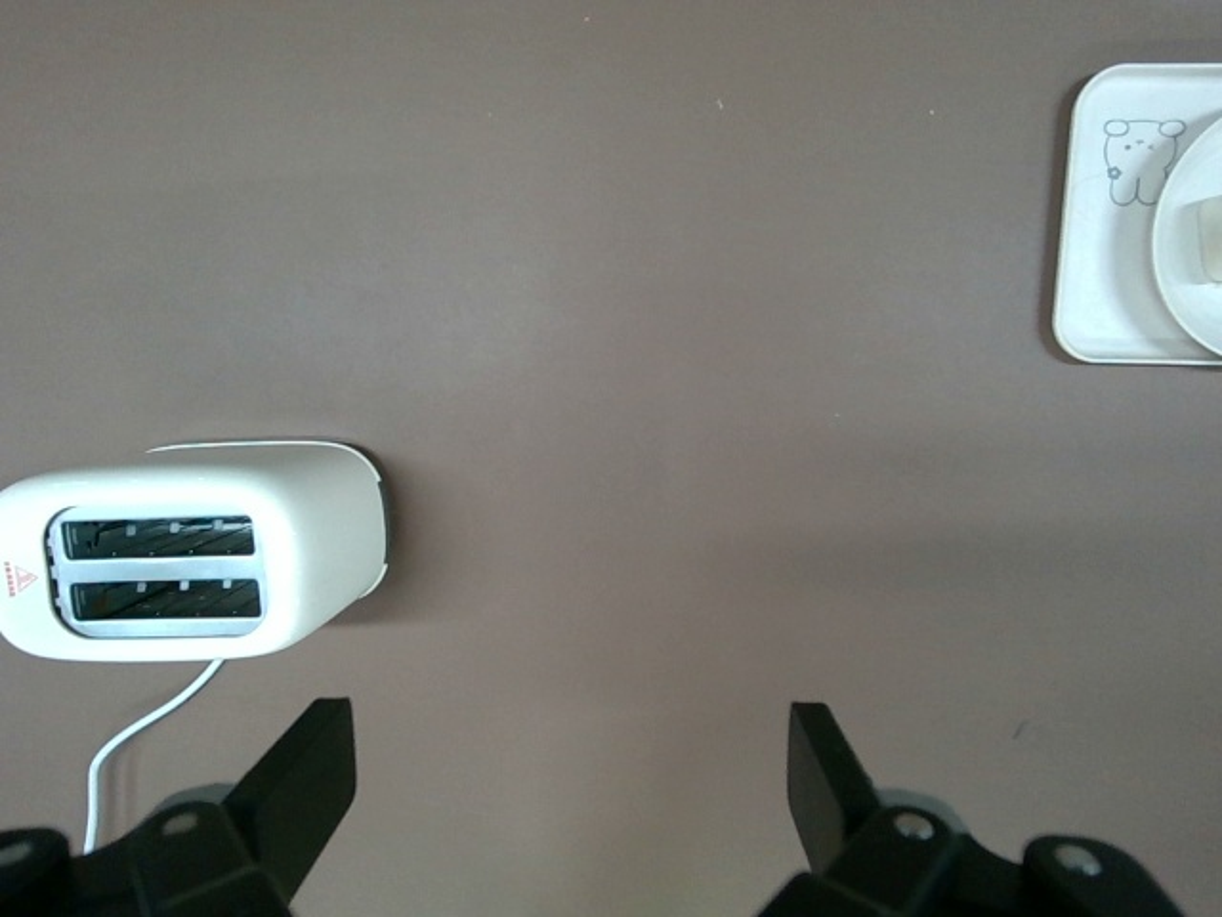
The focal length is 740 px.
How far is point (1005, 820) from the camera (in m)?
0.64
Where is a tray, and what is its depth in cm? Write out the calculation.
Location: (1108, 251)
Edges: (1137, 65), (1137, 362)
Apparent span = 362 − 65 = 297 px
Actual span ≈ 22.3 cm
Depth = focal length × actual span / apparent span = 740 × 22.3 / 297 = 55.6 cm
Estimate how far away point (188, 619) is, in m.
0.49
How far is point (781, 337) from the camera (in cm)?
59.6
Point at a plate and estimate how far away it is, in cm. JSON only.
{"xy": [1188, 297], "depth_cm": 57.4}
